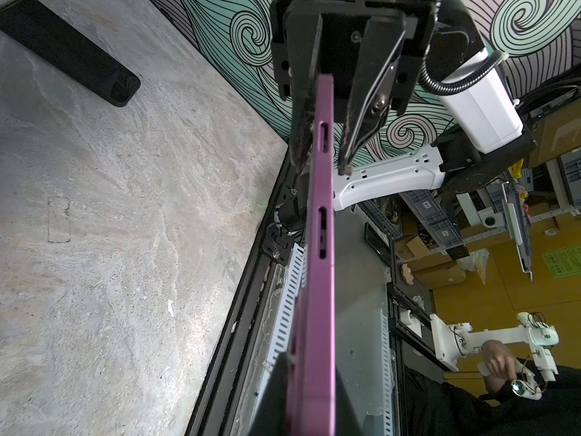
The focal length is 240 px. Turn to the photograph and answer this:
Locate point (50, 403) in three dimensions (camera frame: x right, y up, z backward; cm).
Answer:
(-23.2, -16.9, -24.5)

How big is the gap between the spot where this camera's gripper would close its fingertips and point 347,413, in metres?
0.04

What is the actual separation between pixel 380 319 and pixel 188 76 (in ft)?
2.45

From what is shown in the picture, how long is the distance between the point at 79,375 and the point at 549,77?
94.5 cm

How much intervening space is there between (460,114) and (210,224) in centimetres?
40.4

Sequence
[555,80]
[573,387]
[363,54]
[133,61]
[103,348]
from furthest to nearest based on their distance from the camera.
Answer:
[573,387] → [555,80] → [133,61] → [103,348] → [363,54]

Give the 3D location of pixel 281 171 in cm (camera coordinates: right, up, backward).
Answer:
(-2.0, 11.0, -63.3)

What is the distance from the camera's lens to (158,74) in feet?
1.58

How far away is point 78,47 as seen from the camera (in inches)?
15.28

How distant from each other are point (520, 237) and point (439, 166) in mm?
248

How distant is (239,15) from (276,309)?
0.62 m

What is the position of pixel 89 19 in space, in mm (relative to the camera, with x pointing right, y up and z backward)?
(-330, 307, -431)

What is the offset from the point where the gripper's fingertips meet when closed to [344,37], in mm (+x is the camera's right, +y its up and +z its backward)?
(29, 158, -60)

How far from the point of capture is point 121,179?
1.204 feet

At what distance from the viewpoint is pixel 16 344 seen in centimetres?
24.6

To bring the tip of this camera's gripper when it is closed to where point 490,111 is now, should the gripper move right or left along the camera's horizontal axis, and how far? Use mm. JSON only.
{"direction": "right", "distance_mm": 247}

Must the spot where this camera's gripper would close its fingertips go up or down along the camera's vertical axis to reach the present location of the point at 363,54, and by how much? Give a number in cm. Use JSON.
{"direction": "up", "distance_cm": 14.0}

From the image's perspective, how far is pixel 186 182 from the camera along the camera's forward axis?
436 mm

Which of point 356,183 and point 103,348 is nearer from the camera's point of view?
point 103,348

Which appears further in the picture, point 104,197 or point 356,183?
point 356,183

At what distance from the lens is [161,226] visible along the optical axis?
37.9cm

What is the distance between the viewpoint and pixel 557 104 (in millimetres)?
443

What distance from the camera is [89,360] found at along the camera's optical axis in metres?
0.28

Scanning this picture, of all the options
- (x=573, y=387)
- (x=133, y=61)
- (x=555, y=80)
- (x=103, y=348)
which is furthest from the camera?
(x=573, y=387)

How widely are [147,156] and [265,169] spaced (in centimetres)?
25.3

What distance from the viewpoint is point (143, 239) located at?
35.5 cm

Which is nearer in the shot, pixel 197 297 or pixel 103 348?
pixel 103 348
